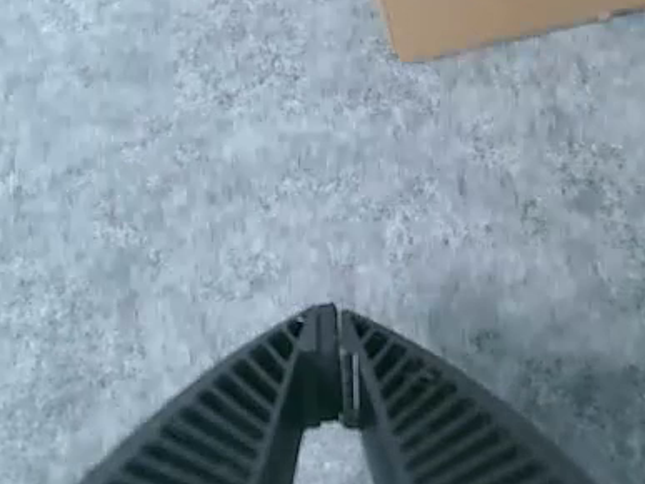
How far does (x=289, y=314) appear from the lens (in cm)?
20.2

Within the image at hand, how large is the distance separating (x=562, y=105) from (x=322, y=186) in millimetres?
75

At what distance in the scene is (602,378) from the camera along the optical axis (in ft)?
0.577

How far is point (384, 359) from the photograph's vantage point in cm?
11.6

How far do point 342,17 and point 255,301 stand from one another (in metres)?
0.106

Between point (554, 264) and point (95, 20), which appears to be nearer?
point (554, 264)

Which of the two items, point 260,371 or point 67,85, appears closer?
point 260,371

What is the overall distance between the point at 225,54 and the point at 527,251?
125mm

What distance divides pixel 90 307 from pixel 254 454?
0.132 metres

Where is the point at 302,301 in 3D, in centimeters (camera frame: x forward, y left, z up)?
(20.3, 0.5, -1.6)

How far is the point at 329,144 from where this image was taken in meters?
0.227

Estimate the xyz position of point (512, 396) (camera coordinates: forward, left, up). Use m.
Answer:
(0.178, -0.045, -0.037)

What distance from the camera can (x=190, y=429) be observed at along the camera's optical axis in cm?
10.0

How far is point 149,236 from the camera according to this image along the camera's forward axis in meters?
0.225

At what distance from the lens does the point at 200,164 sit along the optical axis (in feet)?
0.768

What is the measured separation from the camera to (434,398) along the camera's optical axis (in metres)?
0.107

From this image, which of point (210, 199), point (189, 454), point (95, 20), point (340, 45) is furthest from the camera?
point (95, 20)

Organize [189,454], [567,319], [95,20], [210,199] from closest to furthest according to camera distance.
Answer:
[189,454] → [567,319] → [210,199] → [95,20]

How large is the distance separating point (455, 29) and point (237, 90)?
2.90 inches

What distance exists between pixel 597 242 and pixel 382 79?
86mm

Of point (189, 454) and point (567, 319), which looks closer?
point (189, 454)

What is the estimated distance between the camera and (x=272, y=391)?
4.33 inches

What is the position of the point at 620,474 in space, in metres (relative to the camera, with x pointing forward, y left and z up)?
(0.165, -0.066, -0.051)
